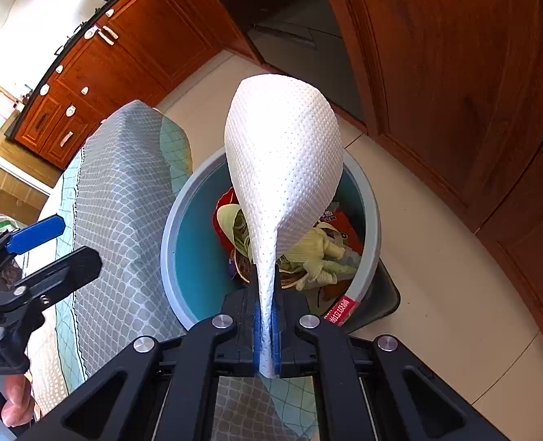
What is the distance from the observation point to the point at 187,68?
3.902 ft

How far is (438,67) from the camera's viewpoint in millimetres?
228

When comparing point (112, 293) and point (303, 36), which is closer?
point (112, 293)

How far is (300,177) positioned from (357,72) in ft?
1.425

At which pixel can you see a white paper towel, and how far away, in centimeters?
(283,167), 10.6 centimeters

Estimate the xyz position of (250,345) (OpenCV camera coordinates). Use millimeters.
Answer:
(-6, 39, 72)

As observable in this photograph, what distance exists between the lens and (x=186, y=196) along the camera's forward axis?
29.1 cm

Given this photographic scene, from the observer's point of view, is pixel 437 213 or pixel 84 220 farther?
pixel 437 213

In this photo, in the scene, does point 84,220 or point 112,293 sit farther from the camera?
point 84,220

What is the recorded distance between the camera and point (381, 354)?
63 mm

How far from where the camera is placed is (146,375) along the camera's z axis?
5.3 cm

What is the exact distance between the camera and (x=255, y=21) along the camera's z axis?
597 mm

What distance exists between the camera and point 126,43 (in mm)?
891

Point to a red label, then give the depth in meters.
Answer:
(343, 310), 0.168 meters

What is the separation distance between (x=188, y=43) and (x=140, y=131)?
40.93 inches

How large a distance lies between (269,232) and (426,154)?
466 millimetres

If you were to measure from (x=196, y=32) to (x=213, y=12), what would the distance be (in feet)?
1.164

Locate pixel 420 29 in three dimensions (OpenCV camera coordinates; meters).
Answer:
(0.189, -0.234, 0.202)

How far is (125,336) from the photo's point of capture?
6.93 inches
